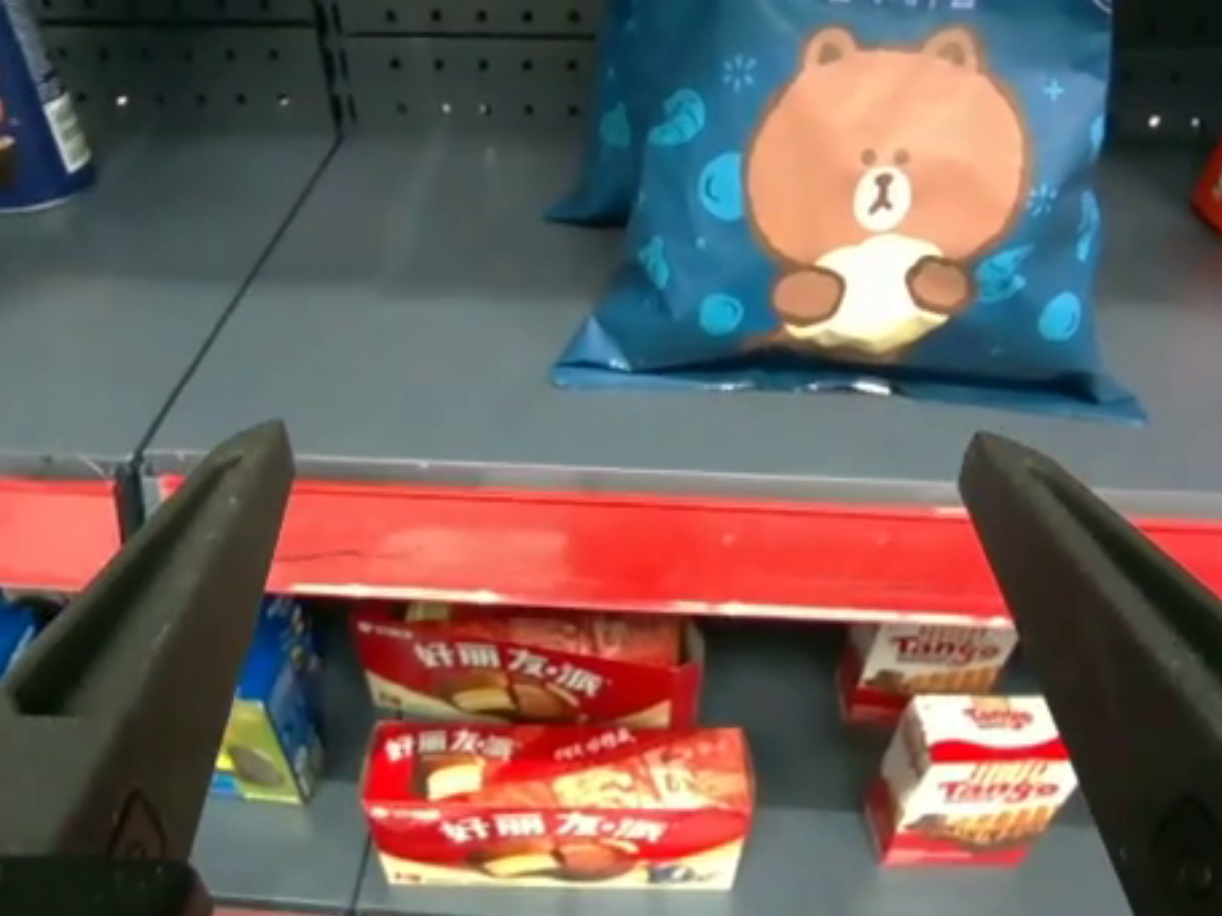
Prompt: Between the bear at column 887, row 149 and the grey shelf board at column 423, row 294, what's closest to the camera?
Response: The bear is nearer the lens.

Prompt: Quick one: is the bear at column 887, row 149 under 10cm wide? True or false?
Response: True

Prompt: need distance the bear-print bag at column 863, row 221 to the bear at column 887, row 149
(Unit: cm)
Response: Roughly 2.2cm in a straight line.

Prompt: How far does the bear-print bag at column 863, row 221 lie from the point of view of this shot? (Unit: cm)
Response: I'd estimate 27.3cm.

